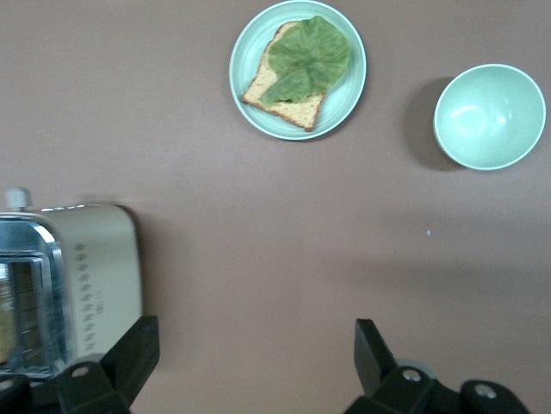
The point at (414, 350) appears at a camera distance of 521 millimetres.
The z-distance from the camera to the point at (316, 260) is 528 millimetres.
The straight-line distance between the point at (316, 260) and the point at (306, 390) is 221 millimetres.
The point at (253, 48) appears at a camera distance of 502 millimetres.
